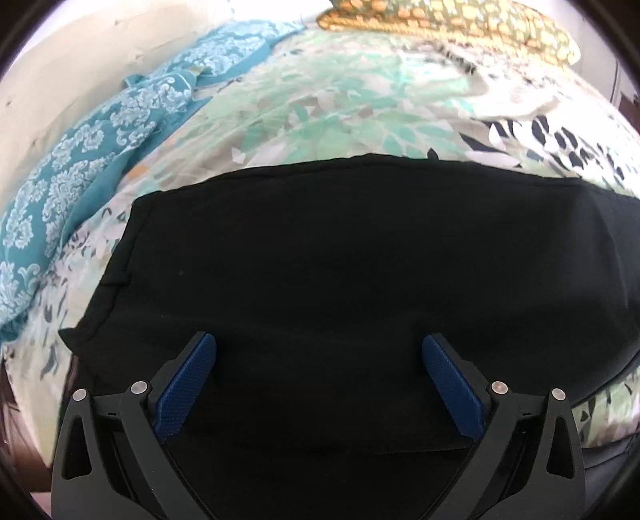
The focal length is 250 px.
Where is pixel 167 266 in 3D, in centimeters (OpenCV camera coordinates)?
(-10.8, 0.1, 15.5)

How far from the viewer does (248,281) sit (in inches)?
5.52

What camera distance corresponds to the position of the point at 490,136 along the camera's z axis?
0.192 metres

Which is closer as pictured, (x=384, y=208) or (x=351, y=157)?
(x=384, y=208)

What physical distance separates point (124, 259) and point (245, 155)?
16.0 centimetres

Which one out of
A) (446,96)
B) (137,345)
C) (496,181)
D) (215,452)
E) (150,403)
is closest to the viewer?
(150,403)

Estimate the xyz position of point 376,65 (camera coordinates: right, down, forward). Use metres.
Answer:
(0.108, -0.365, 0.332)

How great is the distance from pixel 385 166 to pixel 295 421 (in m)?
0.178

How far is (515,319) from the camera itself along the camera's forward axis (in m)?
0.099

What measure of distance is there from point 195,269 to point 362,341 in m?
0.115

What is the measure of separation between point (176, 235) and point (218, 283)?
0.069 m

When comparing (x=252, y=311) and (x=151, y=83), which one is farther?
(x=151, y=83)

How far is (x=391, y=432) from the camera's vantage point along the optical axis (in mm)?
85

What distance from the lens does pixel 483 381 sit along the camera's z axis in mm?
67

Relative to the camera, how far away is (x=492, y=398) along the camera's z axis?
0.059 meters

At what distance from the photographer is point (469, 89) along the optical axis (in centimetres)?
24.8

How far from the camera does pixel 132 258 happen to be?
16.8 cm

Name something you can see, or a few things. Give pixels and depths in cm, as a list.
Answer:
- bed [320, 112]: 25.3 cm
